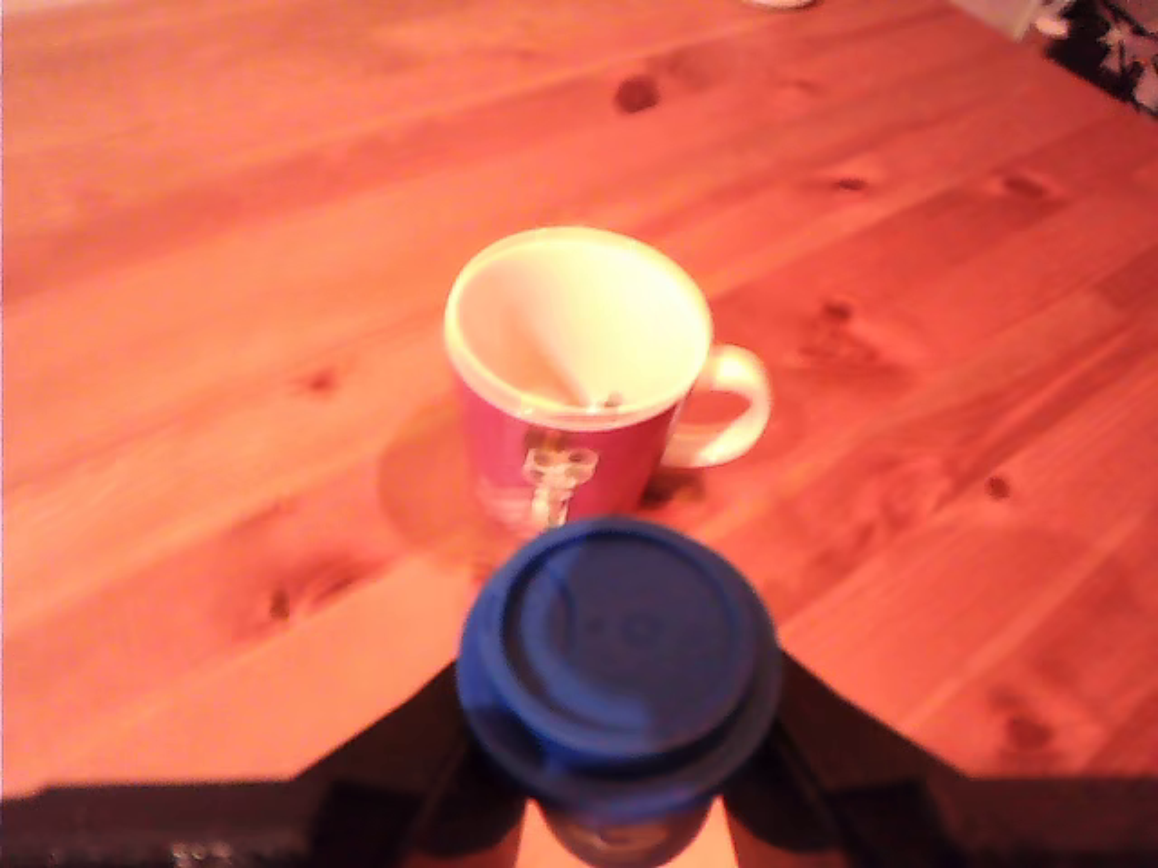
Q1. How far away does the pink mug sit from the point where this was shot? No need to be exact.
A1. 299 mm

